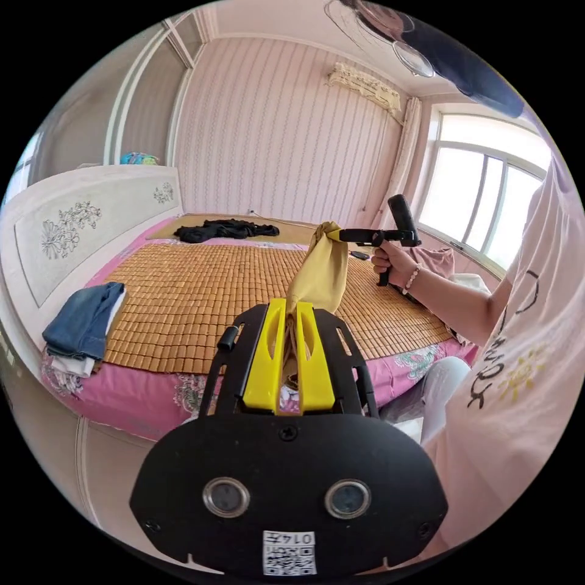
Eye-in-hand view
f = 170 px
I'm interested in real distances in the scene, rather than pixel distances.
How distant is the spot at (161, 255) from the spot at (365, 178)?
Roughly 275.3 cm

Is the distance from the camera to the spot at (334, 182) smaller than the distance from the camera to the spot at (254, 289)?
No

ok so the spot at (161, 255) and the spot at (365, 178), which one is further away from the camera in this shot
The spot at (365, 178)

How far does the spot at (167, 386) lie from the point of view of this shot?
Roughly 37.4 cm

